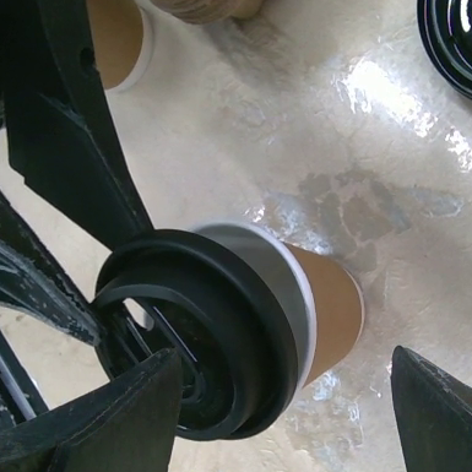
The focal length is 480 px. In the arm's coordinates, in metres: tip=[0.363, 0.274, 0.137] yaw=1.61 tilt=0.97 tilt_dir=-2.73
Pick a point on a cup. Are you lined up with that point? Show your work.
Cup: pixel (319, 296)
Going straight down, the gripper lands at: (397, 334)
Gap right in the picture ≈ -0.010 m
Gap up in the picture ≈ 0.019 m
Picture right, in the arm's axes = (cos(yaw), sin(yaw)) = (cos(1.61), sin(1.61)) = (-0.039, 0.999)
Picture up, in the arm's axes = (-sin(yaw), cos(yaw)) = (-0.999, -0.039)
Move = gap right × picture right + gap up × picture up = -0.010 × (-0.039, 0.999) + 0.019 × (-0.999, -0.039) = (-0.019, -0.011) m
New position = tip + move = (0.363, 0.274) + (-0.019, -0.011) = (0.344, 0.263) m
Distance to move = √((-0.019)² + (-0.011)²) = 0.022 m
Lined up (within 0.02 m)? 0.022 ≥ 0.02, so no
